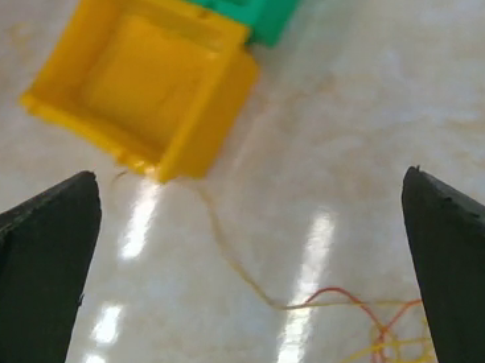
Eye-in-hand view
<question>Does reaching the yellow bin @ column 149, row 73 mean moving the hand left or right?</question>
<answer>Left</answer>
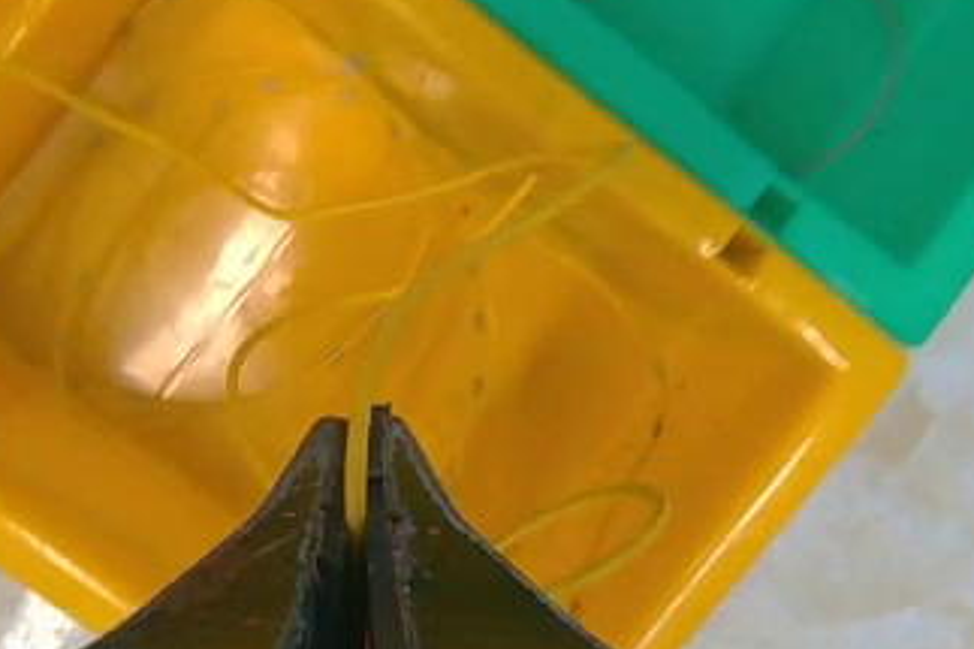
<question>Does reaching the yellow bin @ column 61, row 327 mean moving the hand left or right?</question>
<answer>Left</answer>
